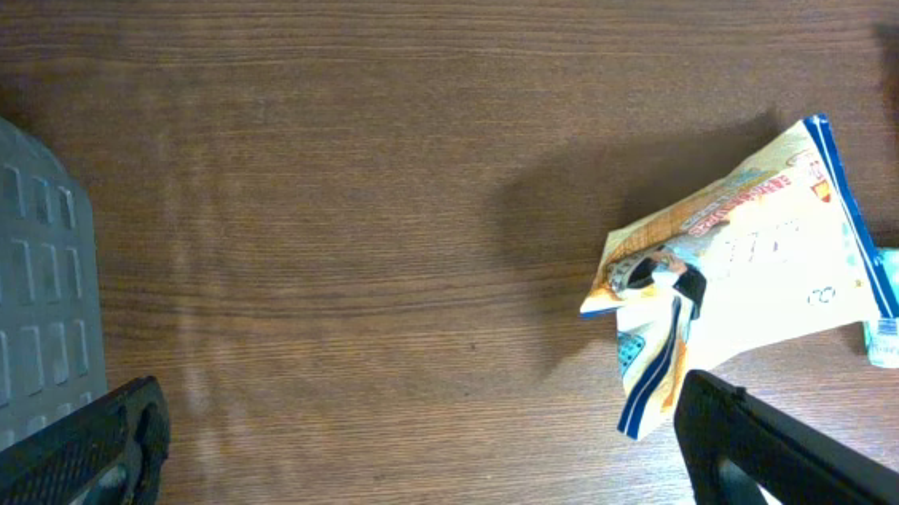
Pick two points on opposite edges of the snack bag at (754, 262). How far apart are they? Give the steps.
True size ≈ 17.0 cm
Endpoints: (617, 327), (859, 213)
Apparent size = √((859 − 617)² + (327 − 213)²) = 268 px
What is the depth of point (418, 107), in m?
0.338
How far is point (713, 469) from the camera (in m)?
0.081
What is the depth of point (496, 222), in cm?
33.4
